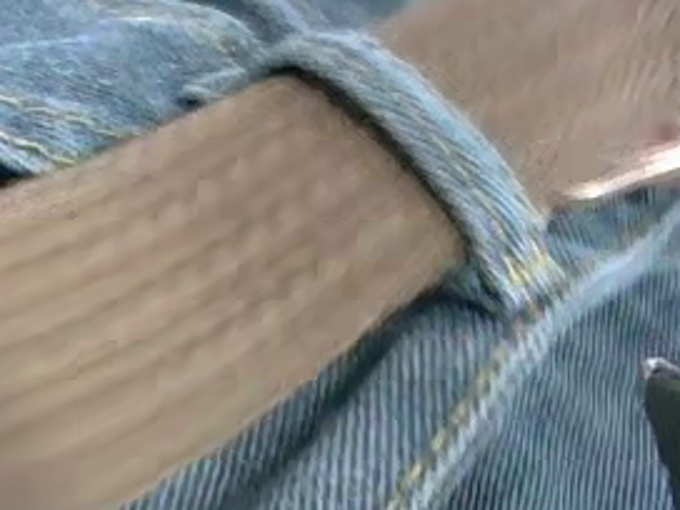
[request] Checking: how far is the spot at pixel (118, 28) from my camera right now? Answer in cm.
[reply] Measured from the camera, the spot at pixel (118, 28) is 14.1 cm away.
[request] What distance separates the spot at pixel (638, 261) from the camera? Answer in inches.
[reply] Looking through the camera, the spot at pixel (638, 261) is about 6.2 in away.
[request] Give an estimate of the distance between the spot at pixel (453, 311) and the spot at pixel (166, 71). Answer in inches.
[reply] distance from the spot at pixel (453, 311) to the spot at pixel (166, 71) is roughly 2.0 in
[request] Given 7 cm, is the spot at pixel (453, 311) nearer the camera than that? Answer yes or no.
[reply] No.
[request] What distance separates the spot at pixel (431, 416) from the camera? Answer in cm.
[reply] The camera is separated from the spot at pixel (431, 416) by 10.8 cm.
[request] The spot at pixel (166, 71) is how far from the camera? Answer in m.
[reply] Measured from the camera, the spot at pixel (166, 71) is 0.136 m away.
